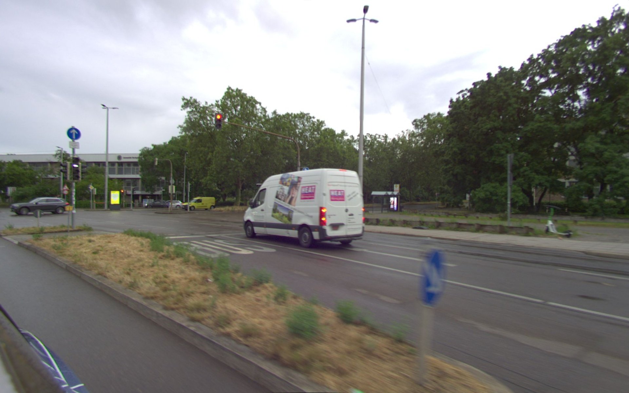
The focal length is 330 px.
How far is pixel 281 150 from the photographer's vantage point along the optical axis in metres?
41.9

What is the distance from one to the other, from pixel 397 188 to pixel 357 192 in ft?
127

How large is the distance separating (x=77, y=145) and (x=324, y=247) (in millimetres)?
13295

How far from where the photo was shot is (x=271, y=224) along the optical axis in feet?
40.6

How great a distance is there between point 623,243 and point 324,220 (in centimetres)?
1026

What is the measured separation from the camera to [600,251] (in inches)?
378

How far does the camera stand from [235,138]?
1435 inches

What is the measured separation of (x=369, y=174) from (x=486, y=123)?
33.3m

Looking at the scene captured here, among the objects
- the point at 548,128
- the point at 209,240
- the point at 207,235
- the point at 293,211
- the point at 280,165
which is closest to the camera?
the point at 293,211

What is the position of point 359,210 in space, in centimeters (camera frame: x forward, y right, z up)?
(1095, 166, -47)

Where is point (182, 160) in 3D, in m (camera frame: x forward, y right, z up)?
(61.94, -24.10, 6.41)

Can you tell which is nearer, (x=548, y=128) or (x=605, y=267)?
(x=605, y=267)

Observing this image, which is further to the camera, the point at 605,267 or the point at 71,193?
the point at 71,193

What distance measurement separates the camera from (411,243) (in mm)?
12786

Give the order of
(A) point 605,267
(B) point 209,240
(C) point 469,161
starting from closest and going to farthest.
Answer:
(A) point 605,267 < (B) point 209,240 < (C) point 469,161

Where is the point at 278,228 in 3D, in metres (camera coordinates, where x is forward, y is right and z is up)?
(12.02, -1.15, -1.20)

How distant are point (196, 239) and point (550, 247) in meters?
13.0

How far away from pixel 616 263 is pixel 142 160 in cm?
6859

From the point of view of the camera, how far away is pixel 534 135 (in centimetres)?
3204

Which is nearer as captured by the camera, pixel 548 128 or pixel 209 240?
pixel 209 240

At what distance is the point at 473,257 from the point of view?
926 cm

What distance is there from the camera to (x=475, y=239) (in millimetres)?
12800

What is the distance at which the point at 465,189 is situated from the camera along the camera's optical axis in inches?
1400
